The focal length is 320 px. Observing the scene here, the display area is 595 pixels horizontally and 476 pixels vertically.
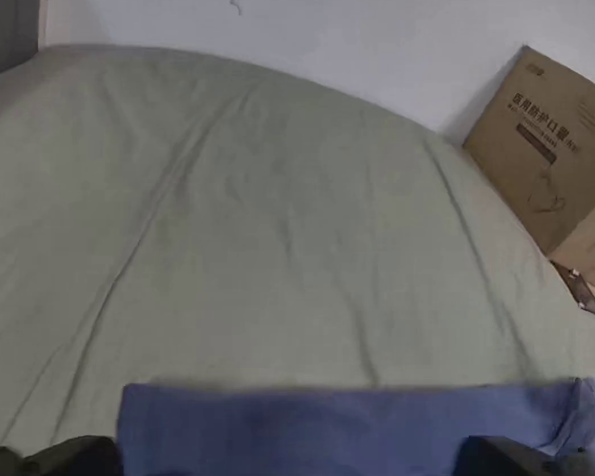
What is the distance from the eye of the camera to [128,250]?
278 millimetres

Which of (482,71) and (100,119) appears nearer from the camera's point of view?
(100,119)

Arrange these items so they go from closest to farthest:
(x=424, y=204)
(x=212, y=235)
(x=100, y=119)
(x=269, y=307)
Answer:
(x=269, y=307)
(x=212, y=235)
(x=100, y=119)
(x=424, y=204)

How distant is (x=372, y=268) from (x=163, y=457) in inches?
11.75

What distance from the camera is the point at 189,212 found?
13.42 inches

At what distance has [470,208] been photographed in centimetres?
67.3

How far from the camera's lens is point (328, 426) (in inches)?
8.74

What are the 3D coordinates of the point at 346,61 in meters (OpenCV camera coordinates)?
(0.155, -0.564, 0.932)

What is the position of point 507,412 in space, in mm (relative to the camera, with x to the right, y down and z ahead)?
(252, 193, 290)

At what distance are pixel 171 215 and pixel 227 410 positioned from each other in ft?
0.692

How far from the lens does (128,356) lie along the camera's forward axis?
209mm

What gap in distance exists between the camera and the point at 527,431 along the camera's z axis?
0.902ft

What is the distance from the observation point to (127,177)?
1.147 ft

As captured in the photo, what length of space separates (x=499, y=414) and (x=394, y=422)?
0.520 feet

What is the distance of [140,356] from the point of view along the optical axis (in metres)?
0.213

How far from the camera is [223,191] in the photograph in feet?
1.267

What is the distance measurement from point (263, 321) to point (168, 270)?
0.099m

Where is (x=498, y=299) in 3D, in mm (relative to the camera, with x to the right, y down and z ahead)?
(325, 86, 452)

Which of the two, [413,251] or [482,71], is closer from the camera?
[413,251]

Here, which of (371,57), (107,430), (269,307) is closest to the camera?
(107,430)

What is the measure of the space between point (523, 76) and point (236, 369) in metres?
1.276

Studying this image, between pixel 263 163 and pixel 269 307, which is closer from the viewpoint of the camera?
pixel 269 307

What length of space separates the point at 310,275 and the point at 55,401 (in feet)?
0.857
